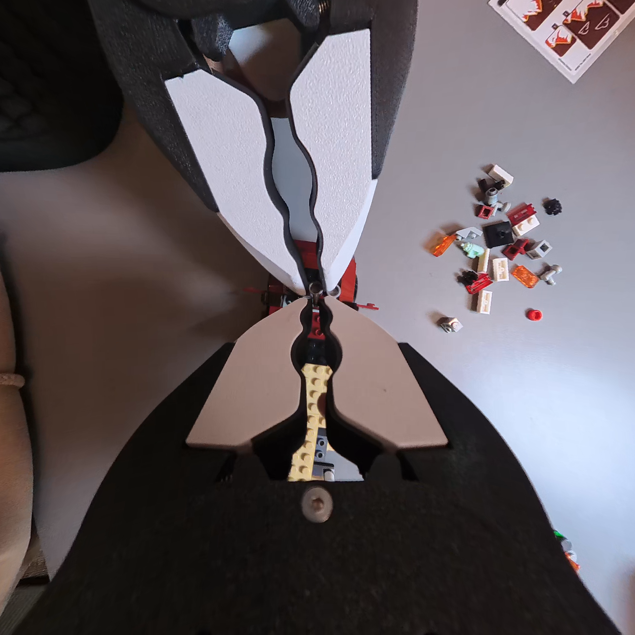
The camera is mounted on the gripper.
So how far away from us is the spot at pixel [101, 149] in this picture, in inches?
7.3in or so.

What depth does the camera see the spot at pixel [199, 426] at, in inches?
It's roughly 2.7in from the lens.

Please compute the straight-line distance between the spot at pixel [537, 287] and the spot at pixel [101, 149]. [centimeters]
Best guess: 32.4cm.

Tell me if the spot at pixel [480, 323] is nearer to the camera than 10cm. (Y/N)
N

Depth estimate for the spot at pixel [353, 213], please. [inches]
Approximately 4.3in.

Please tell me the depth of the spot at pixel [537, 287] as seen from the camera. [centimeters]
Close to 19.2cm.

